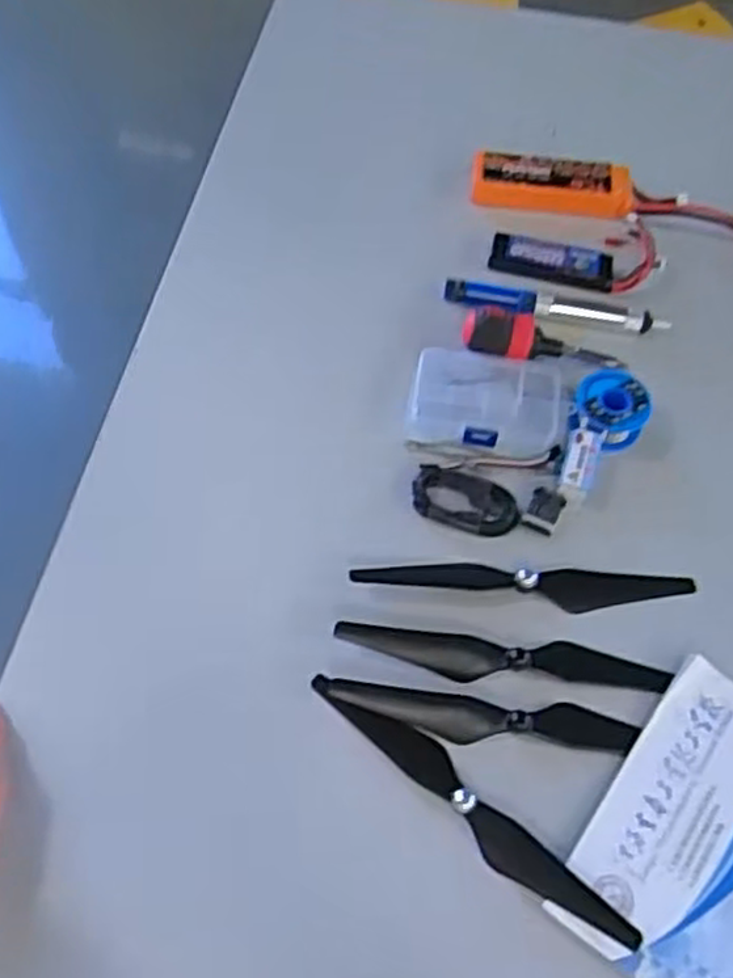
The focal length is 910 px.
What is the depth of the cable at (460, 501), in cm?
65.0
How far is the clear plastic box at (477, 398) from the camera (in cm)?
68.4
